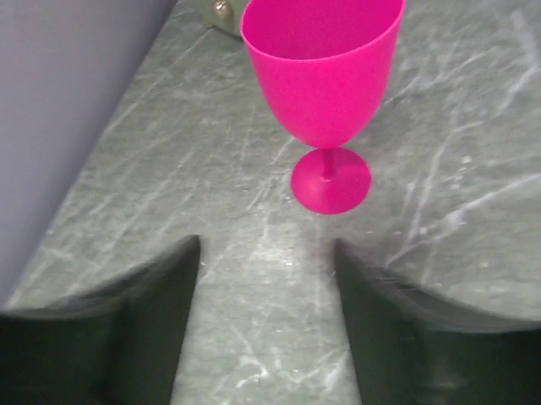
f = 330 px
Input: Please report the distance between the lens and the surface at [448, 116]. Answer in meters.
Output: approximately 0.321 meters
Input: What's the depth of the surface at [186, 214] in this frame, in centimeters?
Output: approximately 32.4 centimeters
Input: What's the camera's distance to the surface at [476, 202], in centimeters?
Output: approximately 27.3 centimeters
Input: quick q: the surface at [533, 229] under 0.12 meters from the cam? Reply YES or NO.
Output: NO
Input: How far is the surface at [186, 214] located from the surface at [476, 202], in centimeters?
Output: approximately 25.9 centimeters
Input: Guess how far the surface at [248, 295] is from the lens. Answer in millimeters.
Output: approximately 273 millimeters
